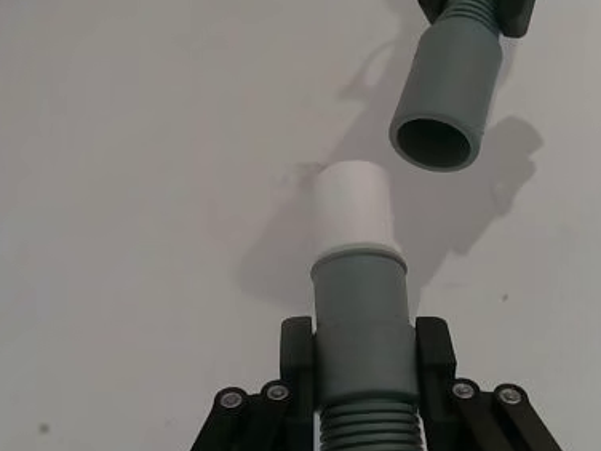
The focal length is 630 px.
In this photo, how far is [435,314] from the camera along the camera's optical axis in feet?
0.910

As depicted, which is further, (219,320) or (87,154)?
(87,154)

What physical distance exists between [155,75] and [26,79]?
122 millimetres

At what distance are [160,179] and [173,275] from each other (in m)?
0.071

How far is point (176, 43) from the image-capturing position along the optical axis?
45.4 cm

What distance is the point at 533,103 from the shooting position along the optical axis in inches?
12.47

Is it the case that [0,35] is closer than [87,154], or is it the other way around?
[87,154]

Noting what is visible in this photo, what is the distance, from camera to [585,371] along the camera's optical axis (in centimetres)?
24.3

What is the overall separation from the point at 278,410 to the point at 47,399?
22.6cm

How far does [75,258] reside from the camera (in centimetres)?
37.8

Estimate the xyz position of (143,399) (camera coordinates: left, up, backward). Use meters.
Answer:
(0.077, -0.085, -0.308)

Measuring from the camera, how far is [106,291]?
1.168ft

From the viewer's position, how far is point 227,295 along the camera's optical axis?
327 millimetres

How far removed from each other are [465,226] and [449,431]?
0.535 feet

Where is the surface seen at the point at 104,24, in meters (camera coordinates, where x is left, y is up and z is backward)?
(0.148, 0.152, -0.499)

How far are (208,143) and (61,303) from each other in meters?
0.126

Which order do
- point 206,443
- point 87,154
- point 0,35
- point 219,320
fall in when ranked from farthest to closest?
point 0,35
point 87,154
point 219,320
point 206,443

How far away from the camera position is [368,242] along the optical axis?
0.170 m

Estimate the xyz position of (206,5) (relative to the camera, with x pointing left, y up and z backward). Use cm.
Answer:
(6.6, 15.7, -46.5)

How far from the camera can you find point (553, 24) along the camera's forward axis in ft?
1.113

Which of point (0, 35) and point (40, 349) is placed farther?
point (0, 35)

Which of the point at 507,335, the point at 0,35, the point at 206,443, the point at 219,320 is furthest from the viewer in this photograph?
the point at 0,35

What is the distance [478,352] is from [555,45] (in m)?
0.176
